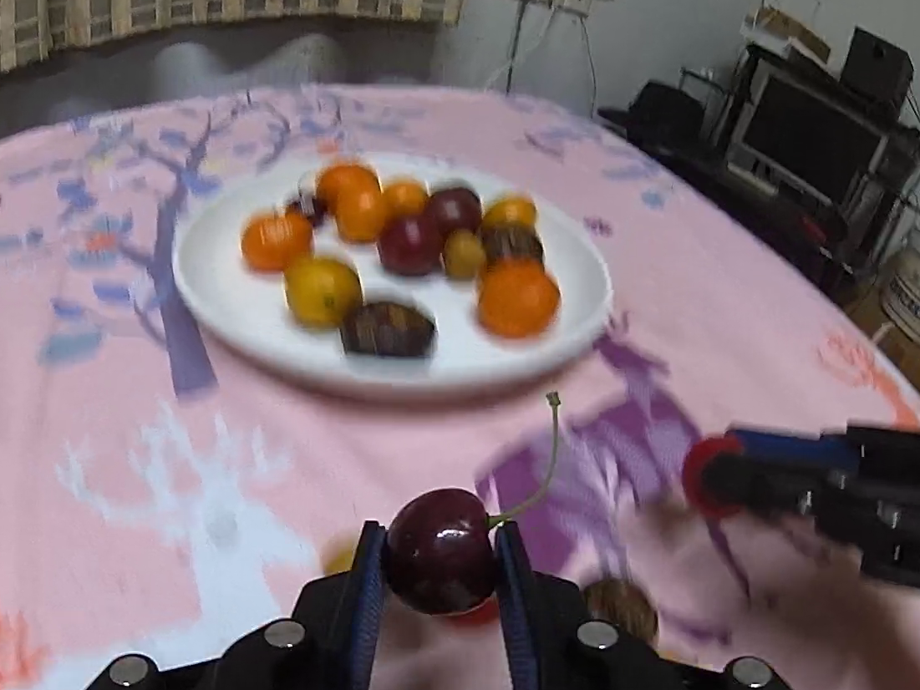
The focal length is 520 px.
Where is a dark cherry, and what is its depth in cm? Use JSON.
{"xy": [439, 562], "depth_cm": 10.5}
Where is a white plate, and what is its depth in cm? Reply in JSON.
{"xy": [530, 364], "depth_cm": 21.7}
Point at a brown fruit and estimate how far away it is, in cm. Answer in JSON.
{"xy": [622, 606], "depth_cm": 15.8}
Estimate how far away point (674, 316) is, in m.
0.334
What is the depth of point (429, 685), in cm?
15.5
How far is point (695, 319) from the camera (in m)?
0.336
